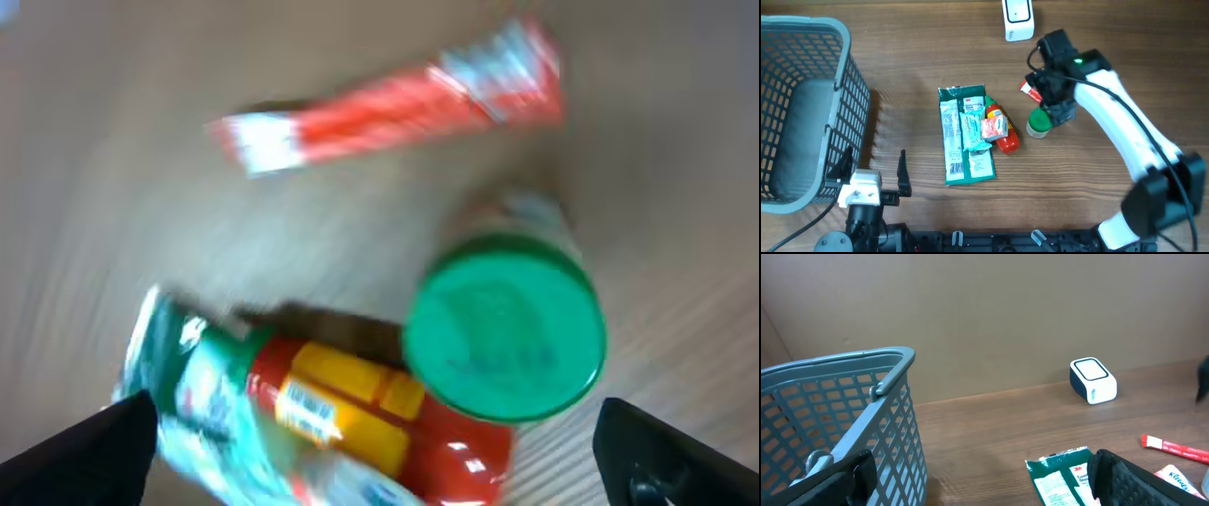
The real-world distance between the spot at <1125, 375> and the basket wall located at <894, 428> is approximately 71.7cm.
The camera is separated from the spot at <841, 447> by 17.3cm.
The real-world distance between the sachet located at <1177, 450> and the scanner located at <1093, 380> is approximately 23.7cm.
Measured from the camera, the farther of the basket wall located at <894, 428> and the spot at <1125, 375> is the spot at <1125, 375>.
